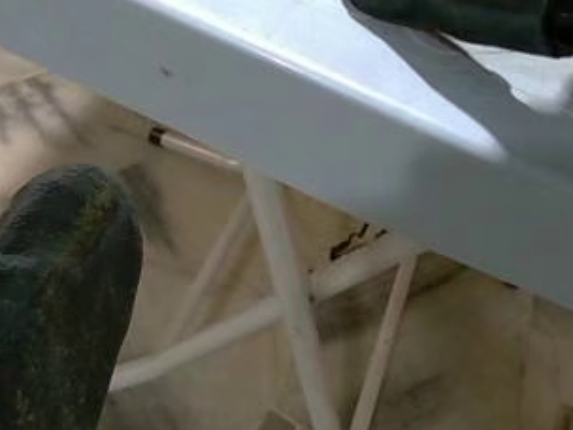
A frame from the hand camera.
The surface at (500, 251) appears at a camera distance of 8.3 inches.
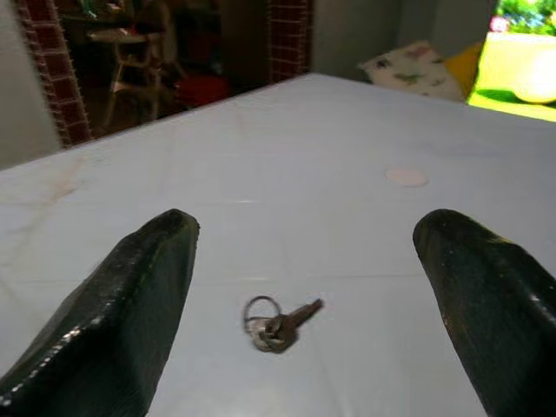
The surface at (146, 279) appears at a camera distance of 2.6 inches.
